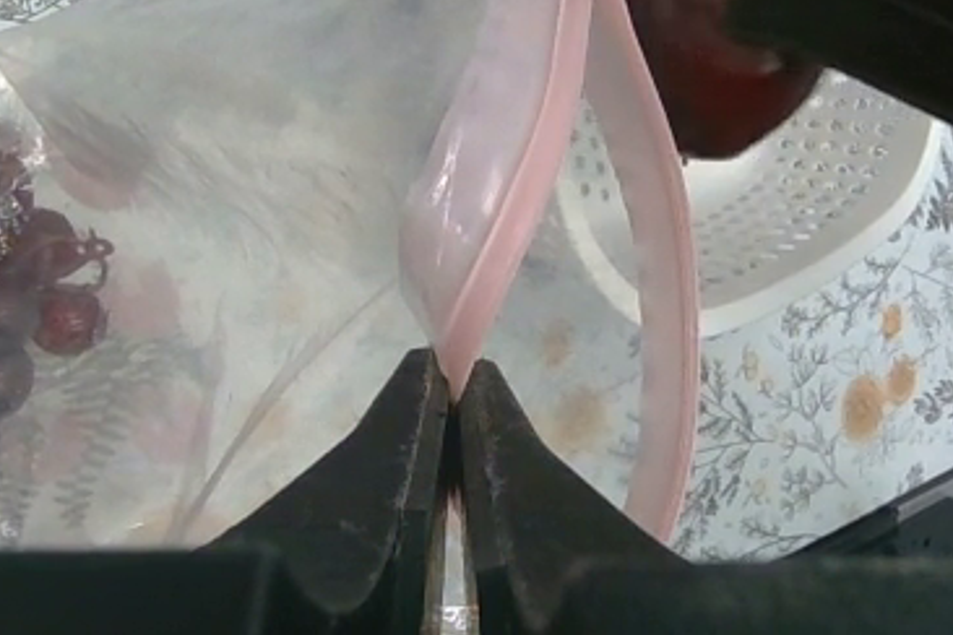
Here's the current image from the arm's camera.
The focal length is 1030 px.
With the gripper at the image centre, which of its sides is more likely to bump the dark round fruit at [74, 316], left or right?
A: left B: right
A
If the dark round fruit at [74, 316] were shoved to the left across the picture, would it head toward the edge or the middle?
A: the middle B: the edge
B
